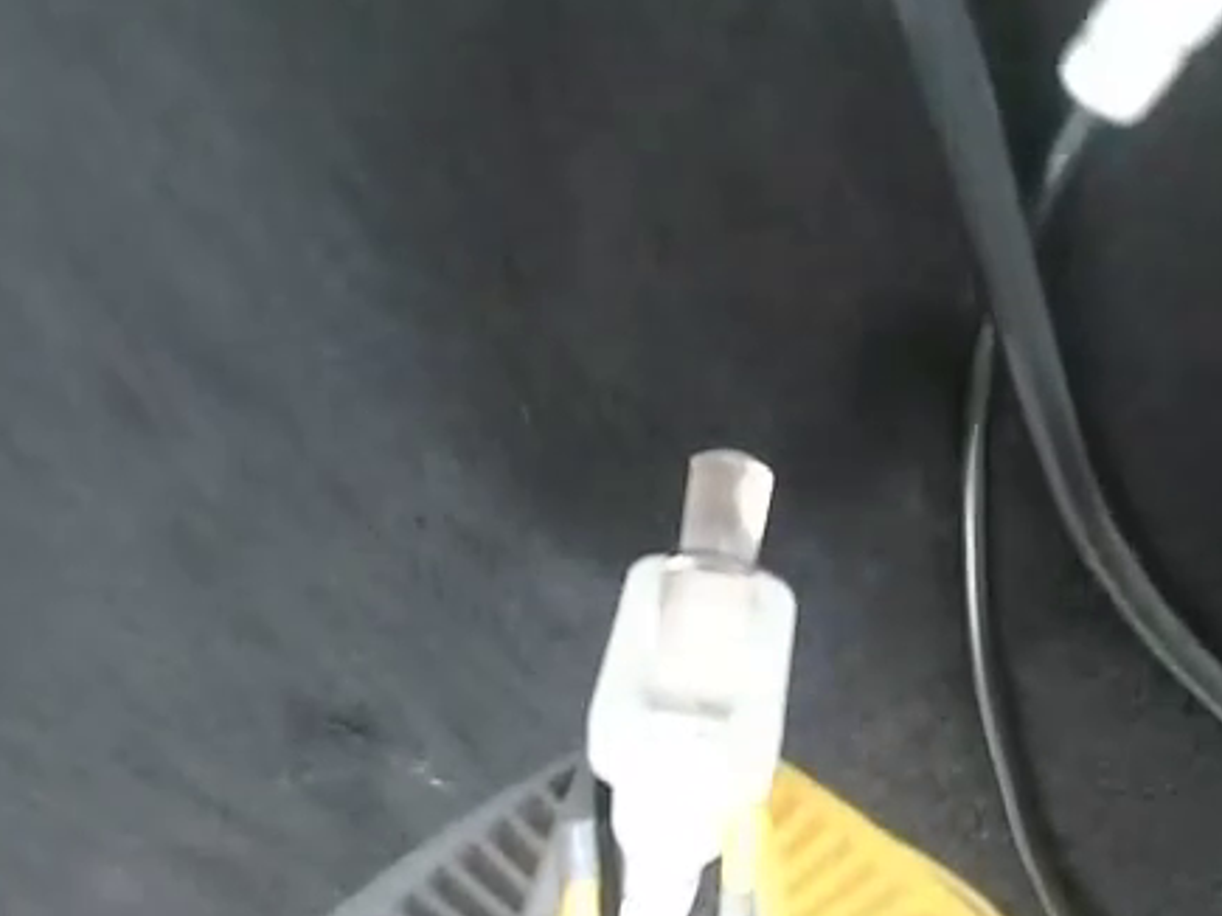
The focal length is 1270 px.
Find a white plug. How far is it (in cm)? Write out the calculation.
Pixel: (692, 687)
Opposite edges: (594, 697), (781, 723)
Span in pixels = √((781 - 594)² + (723 - 697)²) = 189 px
Actual span ≈ 1.6 cm
Distance = focal length × actual span / span in pixels = 1270 × 1.6 / 189 = 10.8 cm
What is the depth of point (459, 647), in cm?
13.5
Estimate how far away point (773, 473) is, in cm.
12.5
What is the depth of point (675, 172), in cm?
10.7
